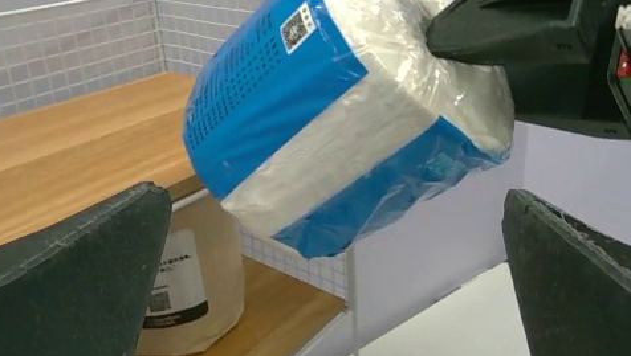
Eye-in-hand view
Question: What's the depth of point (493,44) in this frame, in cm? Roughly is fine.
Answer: 20 cm

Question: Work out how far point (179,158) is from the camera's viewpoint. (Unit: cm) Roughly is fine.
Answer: 32 cm

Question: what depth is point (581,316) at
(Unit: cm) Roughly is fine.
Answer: 10 cm

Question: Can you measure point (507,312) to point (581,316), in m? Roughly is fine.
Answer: 0.75 m

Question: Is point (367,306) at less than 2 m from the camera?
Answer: Yes

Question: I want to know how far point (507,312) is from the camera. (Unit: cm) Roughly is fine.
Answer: 80 cm

